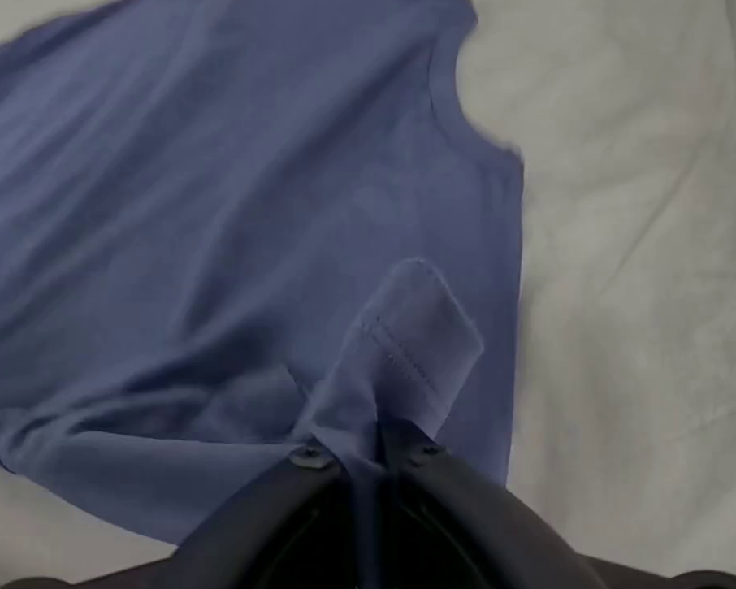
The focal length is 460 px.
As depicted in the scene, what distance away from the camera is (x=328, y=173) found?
0.777 feet

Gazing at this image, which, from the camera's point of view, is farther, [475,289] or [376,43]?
[376,43]

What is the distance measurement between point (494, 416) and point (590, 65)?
9.50 inches

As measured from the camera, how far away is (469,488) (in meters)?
0.078

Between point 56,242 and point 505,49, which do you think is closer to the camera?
point 56,242

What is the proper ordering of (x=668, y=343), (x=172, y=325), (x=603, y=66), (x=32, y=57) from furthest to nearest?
1. (x=32, y=57)
2. (x=603, y=66)
3. (x=172, y=325)
4. (x=668, y=343)

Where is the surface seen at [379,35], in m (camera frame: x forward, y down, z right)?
(0.280, -0.175, 0.008)

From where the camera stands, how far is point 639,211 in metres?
0.207

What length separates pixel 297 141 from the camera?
0.242 metres

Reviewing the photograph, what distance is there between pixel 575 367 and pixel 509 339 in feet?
0.101

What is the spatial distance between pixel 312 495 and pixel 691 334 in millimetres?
183

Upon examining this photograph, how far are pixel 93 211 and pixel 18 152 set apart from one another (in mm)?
132

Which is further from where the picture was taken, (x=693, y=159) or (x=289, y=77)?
(x=289, y=77)

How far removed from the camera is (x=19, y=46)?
34.2 cm

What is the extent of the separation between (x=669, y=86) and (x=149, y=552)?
39.1 centimetres

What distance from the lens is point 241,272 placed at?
21.6cm

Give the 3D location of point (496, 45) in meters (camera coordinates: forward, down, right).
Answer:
(0.281, -0.171, 0.091)

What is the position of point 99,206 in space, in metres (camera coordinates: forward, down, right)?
(0.243, -0.048, -0.161)

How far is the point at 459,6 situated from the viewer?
11.37 inches

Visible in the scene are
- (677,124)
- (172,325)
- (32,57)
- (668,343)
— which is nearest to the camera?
(668,343)

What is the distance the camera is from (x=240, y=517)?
2.81 inches

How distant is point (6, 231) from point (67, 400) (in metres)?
0.142

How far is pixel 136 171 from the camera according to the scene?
252 millimetres
